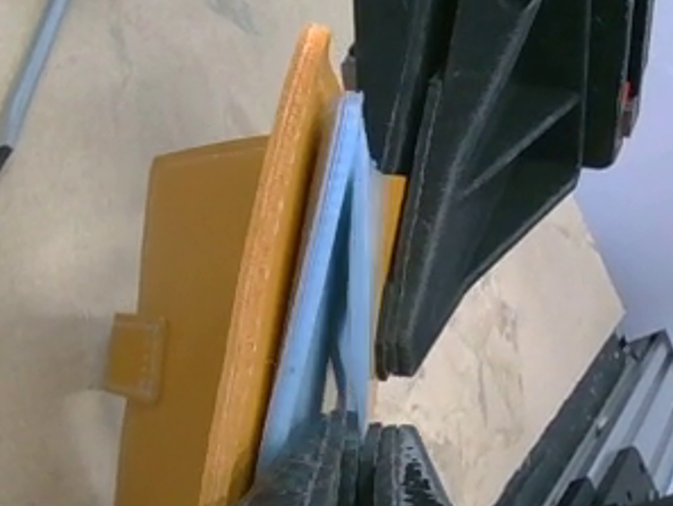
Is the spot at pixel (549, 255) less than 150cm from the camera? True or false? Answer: true
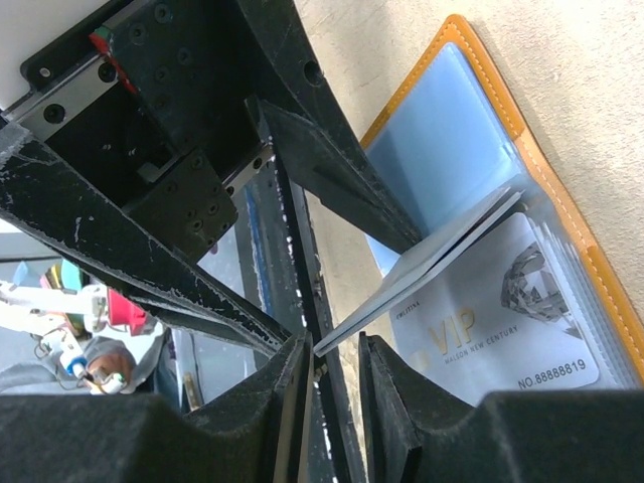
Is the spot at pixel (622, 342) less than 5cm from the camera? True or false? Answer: false
